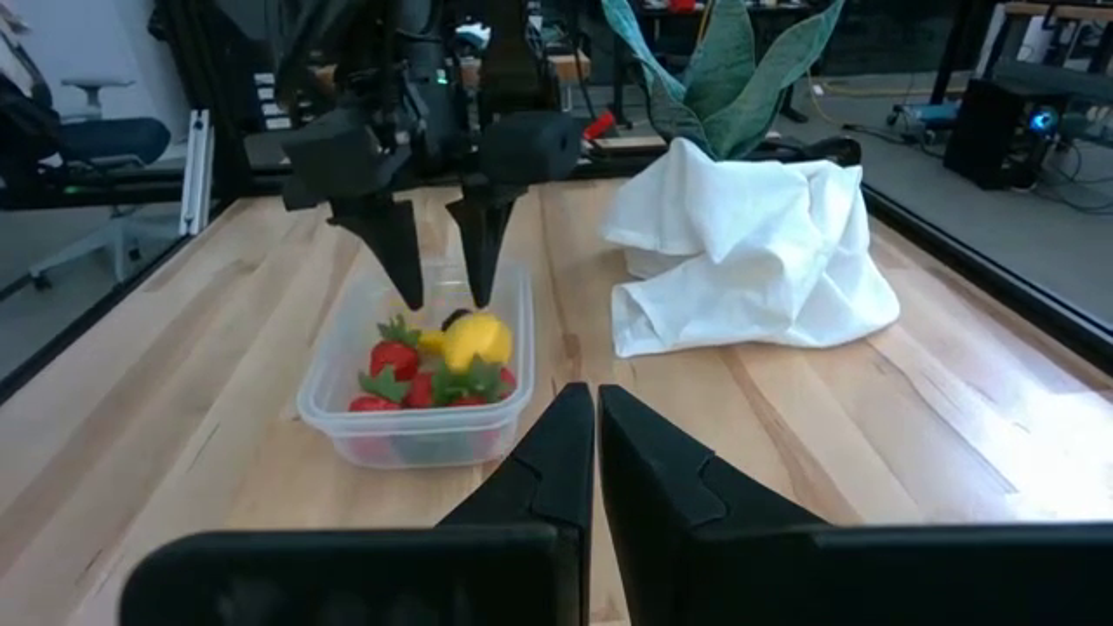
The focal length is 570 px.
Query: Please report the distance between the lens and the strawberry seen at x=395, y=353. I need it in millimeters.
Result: 347
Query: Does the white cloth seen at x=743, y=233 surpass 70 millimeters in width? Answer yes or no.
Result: yes
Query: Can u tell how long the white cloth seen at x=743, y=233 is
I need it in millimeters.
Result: 179
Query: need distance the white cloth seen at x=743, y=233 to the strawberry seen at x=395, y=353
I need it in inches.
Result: 9.7
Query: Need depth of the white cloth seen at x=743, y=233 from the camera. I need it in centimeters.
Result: 39.6
